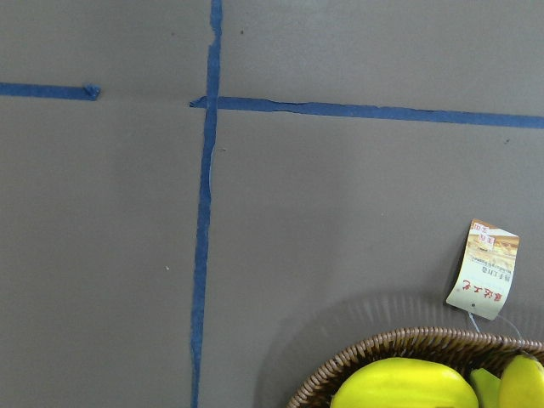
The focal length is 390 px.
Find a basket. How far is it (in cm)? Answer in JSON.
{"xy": [465, 350], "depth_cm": 28.4}
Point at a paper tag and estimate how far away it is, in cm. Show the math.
Pixel: (480, 291)
Edges: (472, 312), (499, 228)
Span in pixels = sqrt((499 - 472)^2 + (312 - 228)^2) = 88 px
True span: about 7.2 cm
Distance = focal length * true span / span in pixels = 390 * 7.2 / 88 = 31.9 cm
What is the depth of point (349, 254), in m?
0.316
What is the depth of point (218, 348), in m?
0.310
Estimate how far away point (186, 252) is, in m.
0.311
